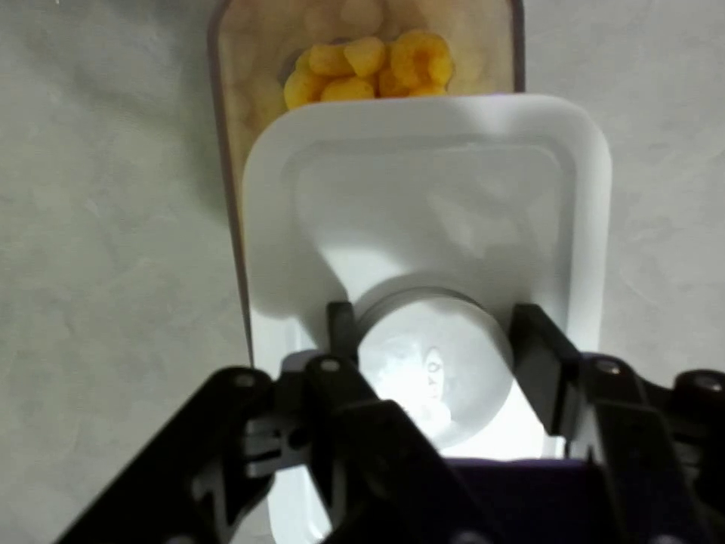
1. Checking: how far is pixel (x=111, y=426) from my camera right now? Tell me briefly.
Approximately 39.5 centimeters.
2. Checking: how far is pixel (x=626, y=179) from my camera right now? Tell me briefly.
Approximately 34.0 centimeters.
3. Checking: how far is pixel (x=671, y=271) from my camera right now? Tell me briefly.
Approximately 35.3 centimeters.
4. Checking: how far is pixel (x=132, y=210) from my camera right now? Tell me briefly.
Approximately 35.4 centimeters.
5. Checking: how far is pixel (x=365, y=263) from my camera right now? Tell me briefly.
Approximately 16.9 centimeters.
6. Checking: how far is pixel (x=328, y=495) from my camera right now? Tell me briefly.
Approximately 11.2 centimeters.
7. What is the depth value of pixel (x=627, y=98)? Tell me briefly.
Depth: 32.8 centimeters.
